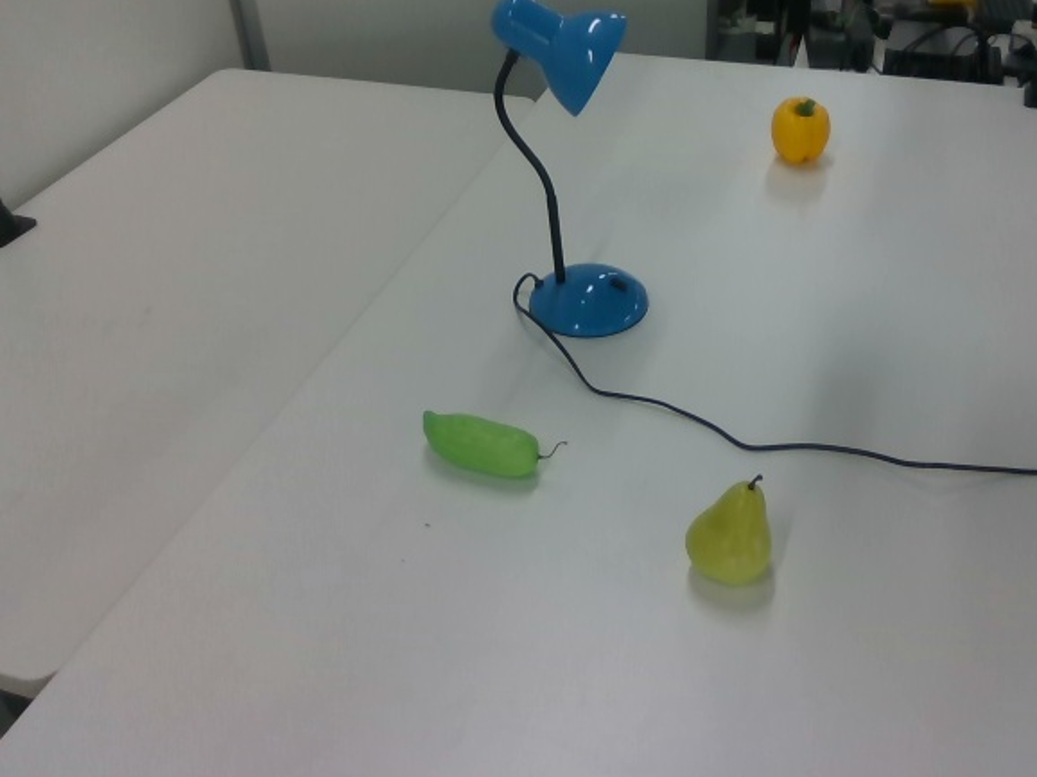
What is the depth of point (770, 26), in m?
0.986
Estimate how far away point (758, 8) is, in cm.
96.7
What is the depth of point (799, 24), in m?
1.075
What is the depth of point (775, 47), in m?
1.001
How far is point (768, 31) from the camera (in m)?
0.989
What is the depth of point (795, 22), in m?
1.076
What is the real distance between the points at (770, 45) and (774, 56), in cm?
1.4
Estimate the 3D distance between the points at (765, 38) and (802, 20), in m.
0.100
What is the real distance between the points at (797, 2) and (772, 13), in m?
0.120
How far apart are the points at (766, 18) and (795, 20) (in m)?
0.109
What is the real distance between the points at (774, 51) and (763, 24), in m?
0.028
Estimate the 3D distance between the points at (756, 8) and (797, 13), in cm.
12.1
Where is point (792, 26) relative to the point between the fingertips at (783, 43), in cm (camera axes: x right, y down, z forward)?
1.5, -2.6, 3.1
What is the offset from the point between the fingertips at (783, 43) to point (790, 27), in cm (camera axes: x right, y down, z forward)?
1.3, -2.5, 3.3
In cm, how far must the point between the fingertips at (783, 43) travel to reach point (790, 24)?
4.4
